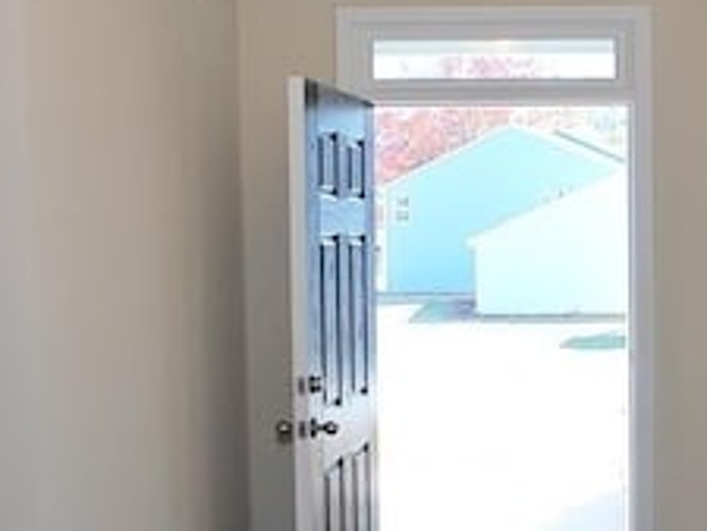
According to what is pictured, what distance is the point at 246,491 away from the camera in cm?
483

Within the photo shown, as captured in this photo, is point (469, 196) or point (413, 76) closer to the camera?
point (413, 76)

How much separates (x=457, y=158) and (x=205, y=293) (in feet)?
36.2

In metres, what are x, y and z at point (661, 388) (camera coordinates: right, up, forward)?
(1.17, -0.47, 4.73)

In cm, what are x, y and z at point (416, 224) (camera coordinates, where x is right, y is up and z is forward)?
(79, 49, 1560)

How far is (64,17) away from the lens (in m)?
2.92

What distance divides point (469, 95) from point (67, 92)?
85.6 inches

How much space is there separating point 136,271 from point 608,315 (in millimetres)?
11934

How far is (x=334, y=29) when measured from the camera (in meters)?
4.87

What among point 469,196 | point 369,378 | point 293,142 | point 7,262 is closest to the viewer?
point 7,262

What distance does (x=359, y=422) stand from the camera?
469 centimetres

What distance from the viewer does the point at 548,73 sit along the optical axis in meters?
4.81

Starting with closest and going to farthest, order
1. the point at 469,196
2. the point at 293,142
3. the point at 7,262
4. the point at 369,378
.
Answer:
the point at 7,262
the point at 293,142
the point at 369,378
the point at 469,196

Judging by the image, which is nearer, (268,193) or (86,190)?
(86,190)

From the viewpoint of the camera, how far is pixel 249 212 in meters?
4.90

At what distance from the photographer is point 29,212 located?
2672 millimetres

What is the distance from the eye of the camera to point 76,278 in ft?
9.68

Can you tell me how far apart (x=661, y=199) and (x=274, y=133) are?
58.3 inches

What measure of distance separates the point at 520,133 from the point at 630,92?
10.5 m

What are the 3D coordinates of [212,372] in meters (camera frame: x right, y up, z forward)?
(-0.47, -0.36, 4.33)

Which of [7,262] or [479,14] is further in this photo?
[479,14]

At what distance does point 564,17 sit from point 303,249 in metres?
1.46

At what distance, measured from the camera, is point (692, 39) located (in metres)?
4.71
